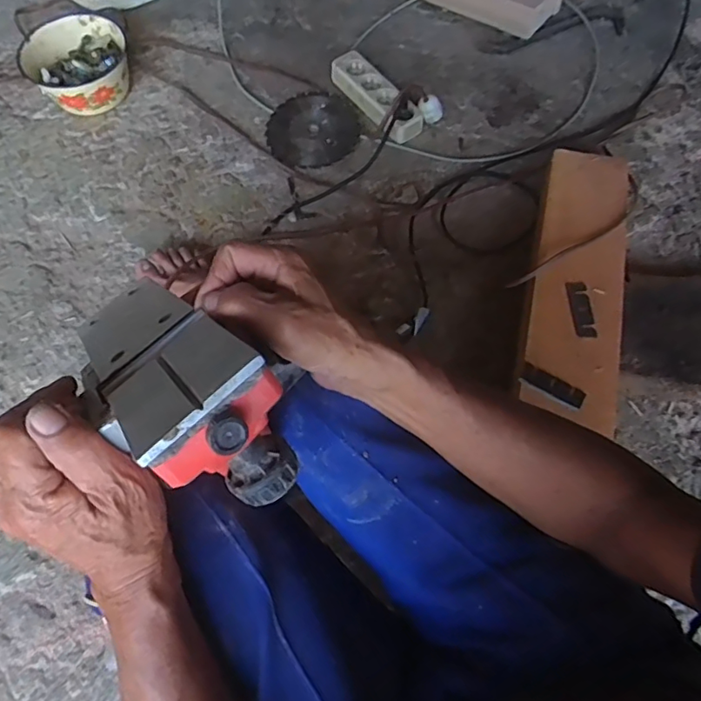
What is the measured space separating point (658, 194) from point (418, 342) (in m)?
0.503

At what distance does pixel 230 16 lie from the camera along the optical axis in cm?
110.7

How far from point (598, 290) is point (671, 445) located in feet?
0.771

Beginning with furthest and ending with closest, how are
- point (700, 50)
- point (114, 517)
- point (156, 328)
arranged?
point (700, 50) > point (156, 328) > point (114, 517)

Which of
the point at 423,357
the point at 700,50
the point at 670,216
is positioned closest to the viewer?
the point at 423,357

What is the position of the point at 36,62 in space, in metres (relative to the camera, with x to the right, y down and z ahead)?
(-0.560, -0.515, 0.988)

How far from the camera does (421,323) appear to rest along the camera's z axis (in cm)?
82.0

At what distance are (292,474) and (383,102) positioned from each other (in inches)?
31.56

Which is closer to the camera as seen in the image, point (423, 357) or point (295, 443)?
point (295, 443)

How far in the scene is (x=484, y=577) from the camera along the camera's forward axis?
15.66 inches

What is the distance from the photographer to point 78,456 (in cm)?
29.5

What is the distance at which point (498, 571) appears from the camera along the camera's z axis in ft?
1.299

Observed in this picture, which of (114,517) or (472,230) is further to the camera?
(472,230)

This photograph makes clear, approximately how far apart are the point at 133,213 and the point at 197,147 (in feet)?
0.550

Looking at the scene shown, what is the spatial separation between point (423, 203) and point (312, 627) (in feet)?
2.276

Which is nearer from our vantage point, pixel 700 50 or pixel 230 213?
pixel 230 213

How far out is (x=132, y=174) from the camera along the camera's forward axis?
0.962m

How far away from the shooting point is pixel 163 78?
40.85 inches

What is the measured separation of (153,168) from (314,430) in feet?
2.459

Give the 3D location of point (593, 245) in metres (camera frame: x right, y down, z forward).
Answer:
(0.346, -0.149, 0.789)

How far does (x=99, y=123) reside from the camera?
1007 mm

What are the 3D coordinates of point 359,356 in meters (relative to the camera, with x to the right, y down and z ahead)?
(0.006, 0.004, 0.352)

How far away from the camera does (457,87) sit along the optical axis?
1014mm
